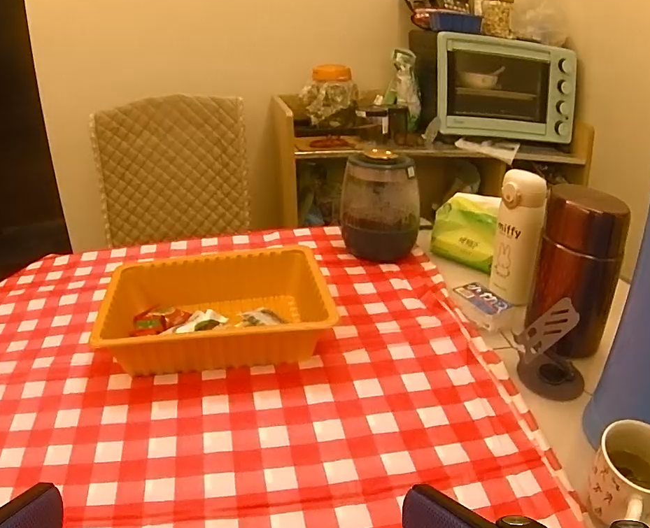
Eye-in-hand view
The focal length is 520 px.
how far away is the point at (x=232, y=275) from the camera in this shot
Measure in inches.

The point at (x=232, y=275) sits about 28.5 inches away.

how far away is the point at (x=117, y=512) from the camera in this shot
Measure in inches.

The point at (x=117, y=512) sits about 15.5 inches away.

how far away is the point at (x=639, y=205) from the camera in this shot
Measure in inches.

The point at (x=639, y=205) sits about 48.6 inches away.

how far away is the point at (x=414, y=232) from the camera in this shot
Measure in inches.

The point at (x=414, y=232) sits about 33.0 inches away.

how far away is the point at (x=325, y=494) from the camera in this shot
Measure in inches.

The point at (x=325, y=494) sits about 16.8 inches away.

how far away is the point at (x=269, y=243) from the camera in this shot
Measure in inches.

The point at (x=269, y=243) sits about 36.1 inches away.

